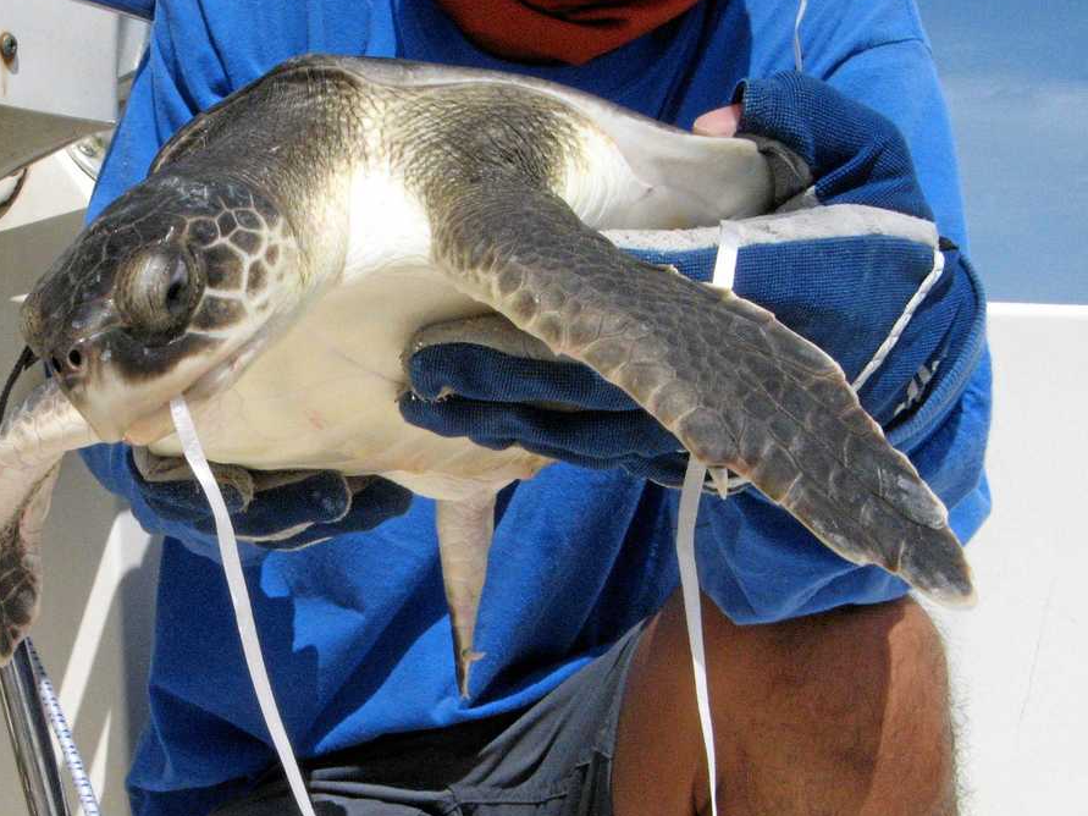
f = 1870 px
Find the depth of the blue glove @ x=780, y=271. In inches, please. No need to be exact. 28 inches.
